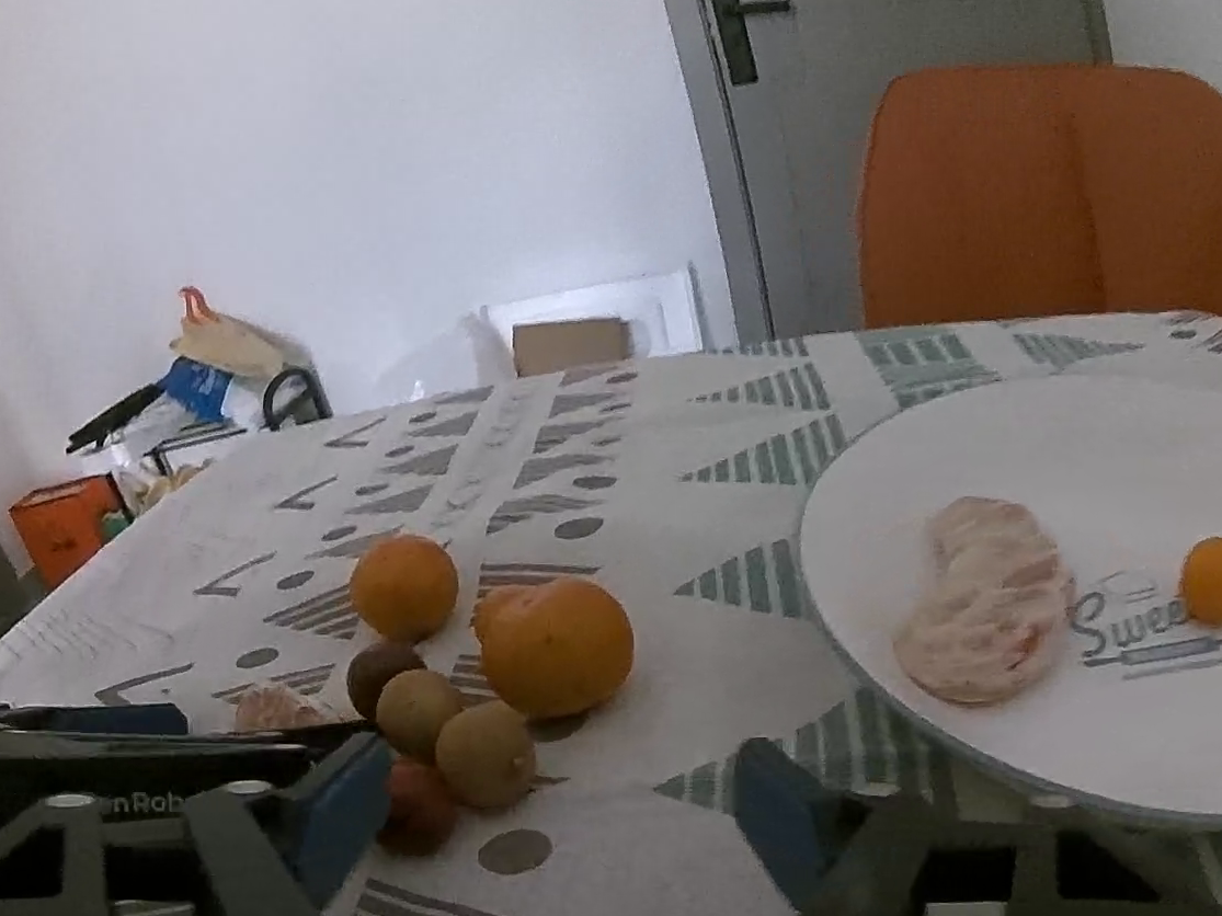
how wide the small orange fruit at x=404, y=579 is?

1.5 inches

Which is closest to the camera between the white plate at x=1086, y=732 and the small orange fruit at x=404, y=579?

The white plate

